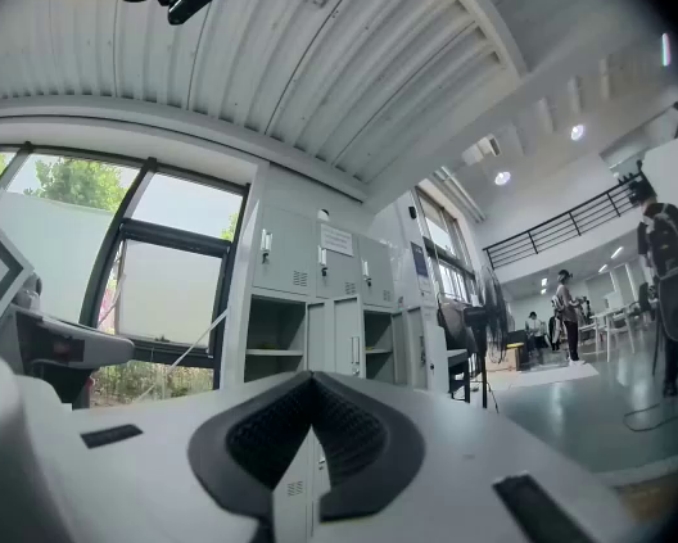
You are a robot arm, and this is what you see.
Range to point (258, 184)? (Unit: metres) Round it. 1.4 meters
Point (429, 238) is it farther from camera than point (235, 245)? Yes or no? yes
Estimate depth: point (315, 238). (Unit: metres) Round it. 1.0 meters
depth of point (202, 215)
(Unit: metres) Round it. 1.4 meters
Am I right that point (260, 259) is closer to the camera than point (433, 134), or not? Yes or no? yes
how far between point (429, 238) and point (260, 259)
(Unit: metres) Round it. 3.4 meters
